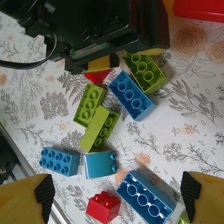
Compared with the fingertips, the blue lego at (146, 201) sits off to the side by 3.6 centimeters to the right.
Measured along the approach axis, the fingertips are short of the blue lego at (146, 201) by 7.6 centimeters.
